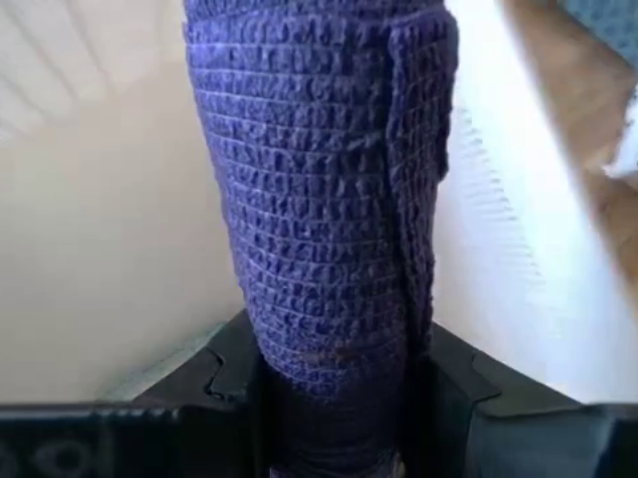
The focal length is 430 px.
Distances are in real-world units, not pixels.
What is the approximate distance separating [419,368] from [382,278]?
0.076 ft

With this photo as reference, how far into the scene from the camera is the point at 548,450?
0.049 meters

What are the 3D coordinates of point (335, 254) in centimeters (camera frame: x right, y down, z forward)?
(0.2, 0.2, 6.3)

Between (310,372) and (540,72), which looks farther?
(540,72)

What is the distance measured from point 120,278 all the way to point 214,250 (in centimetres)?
6.5

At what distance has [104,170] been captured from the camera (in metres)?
0.272

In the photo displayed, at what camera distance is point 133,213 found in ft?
0.917

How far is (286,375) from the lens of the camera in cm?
7.3

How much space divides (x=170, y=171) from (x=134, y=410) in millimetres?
273

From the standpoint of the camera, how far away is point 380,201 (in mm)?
62

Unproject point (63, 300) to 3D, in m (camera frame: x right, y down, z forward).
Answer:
(-0.165, 0.040, 0.267)

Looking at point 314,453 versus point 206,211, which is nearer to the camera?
point 314,453

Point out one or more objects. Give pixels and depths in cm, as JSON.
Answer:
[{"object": "purple wrapped-bandage cylinder", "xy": [317, 186], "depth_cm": 6.0}]

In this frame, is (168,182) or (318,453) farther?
(168,182)

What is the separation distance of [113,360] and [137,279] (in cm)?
5.6

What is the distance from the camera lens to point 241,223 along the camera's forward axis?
67 millimetres

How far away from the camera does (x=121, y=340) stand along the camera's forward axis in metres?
0.279

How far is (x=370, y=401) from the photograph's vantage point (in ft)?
0.244
